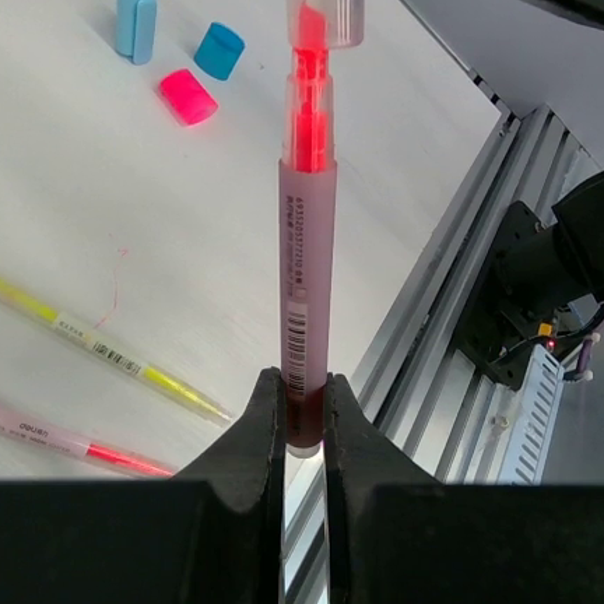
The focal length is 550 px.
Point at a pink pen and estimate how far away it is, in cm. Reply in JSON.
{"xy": [325, 6], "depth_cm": 8.0}
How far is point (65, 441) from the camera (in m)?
0.243
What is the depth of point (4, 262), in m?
0.261
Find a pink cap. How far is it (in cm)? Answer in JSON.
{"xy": [192, 104], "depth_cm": 34.7}
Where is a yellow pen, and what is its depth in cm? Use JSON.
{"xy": [63, 323], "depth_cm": 26.0}
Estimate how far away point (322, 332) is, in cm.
11.8
